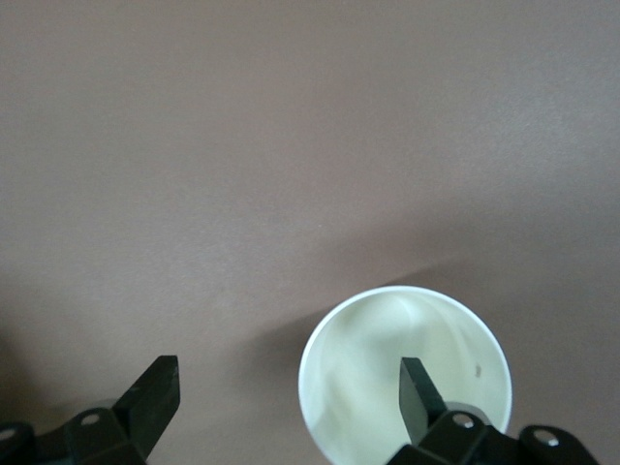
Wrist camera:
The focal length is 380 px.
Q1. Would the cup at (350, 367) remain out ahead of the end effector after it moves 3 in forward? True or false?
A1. false

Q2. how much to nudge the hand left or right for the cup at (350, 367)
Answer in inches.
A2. right by 1.2

